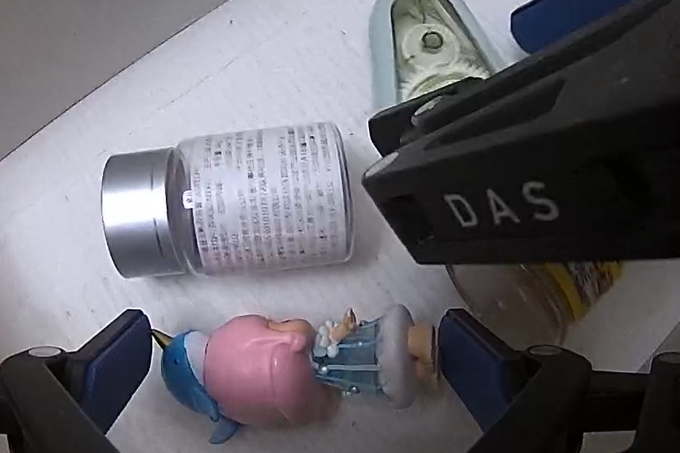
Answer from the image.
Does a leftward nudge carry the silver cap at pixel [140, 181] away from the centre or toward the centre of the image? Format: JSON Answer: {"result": "away from the centre"}
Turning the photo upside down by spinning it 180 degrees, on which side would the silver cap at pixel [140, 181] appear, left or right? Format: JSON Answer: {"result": "right"}
